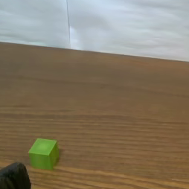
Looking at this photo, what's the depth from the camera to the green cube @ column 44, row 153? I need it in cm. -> 31.1 centimeters
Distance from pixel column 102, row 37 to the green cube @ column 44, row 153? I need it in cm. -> 38.8 centimeters
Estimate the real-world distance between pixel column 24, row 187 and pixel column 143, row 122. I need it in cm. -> 30.7 centimeters
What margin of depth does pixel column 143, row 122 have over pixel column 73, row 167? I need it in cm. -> 7.0 centimeters
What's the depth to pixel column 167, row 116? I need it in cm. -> 40.2 centimeters
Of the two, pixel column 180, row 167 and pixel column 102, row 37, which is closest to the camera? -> pixel column 180, row 167
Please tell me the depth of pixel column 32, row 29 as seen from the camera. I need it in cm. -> 66.6 centimeters
